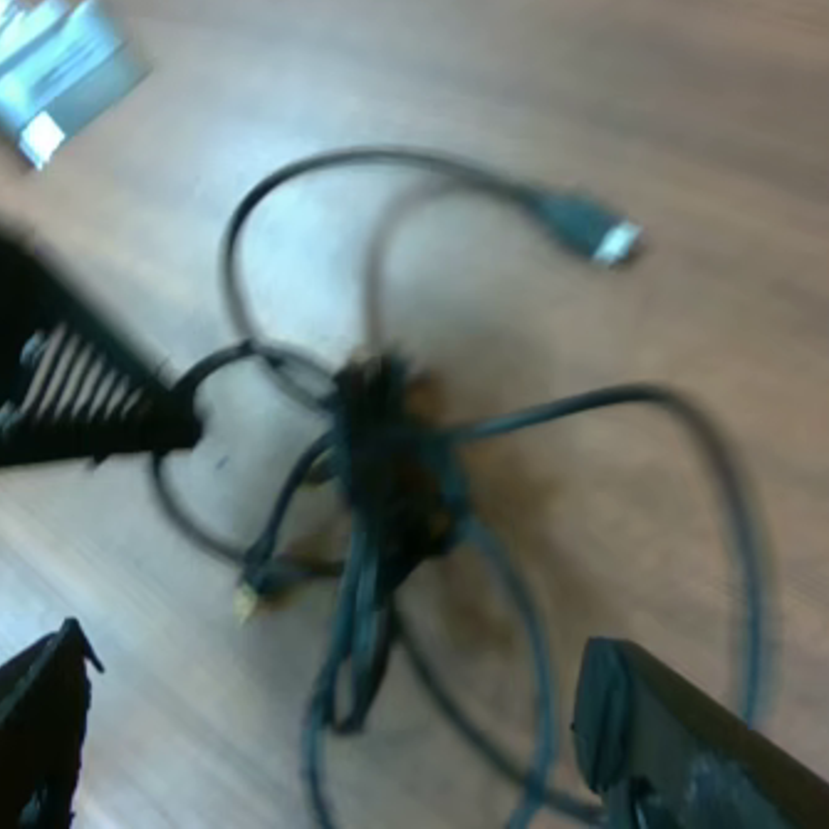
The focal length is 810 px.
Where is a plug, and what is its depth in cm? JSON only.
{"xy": [602, 236], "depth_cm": 32.9}
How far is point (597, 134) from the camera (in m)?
0.344
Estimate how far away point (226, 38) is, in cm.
43.1
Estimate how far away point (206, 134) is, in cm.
42.3
